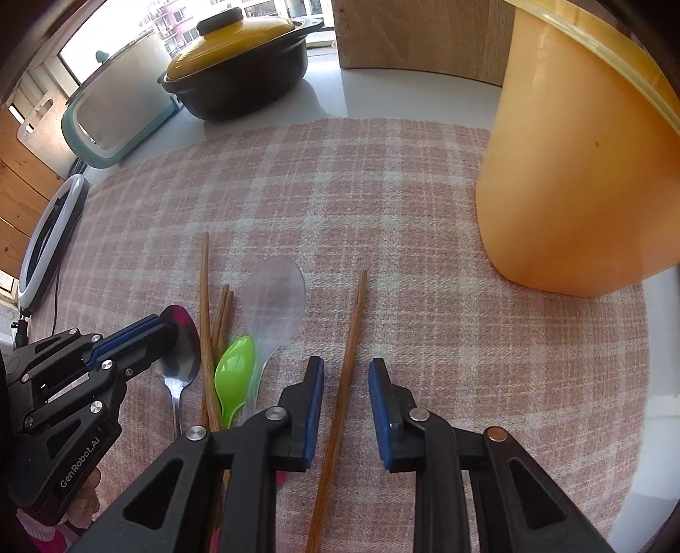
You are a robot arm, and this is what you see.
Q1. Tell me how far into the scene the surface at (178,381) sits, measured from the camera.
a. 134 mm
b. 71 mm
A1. a. 134 mm

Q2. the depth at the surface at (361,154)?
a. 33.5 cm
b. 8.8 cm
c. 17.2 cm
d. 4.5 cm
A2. c. 17.2 cm

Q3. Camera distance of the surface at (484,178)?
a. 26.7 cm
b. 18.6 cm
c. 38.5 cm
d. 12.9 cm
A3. d. 12.9 cm

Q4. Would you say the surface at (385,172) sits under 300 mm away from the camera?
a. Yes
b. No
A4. a. Yes

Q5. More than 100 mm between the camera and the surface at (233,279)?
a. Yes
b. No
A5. a. Yes

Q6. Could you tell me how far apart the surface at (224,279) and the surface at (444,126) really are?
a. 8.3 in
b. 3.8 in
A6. a. 8.3 in

